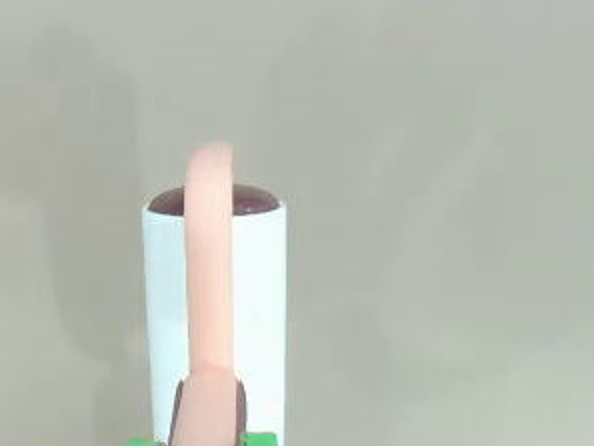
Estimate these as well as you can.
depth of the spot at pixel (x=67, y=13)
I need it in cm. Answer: 32.3 cm
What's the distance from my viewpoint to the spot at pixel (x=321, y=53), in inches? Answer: 15.3 in
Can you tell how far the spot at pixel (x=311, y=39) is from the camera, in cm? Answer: 38.5 cm
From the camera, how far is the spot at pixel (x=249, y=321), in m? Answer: 0.196 m
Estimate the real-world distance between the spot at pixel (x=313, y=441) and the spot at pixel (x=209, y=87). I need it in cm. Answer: 19.4 cm
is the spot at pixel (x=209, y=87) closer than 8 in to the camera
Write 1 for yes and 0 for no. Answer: 0
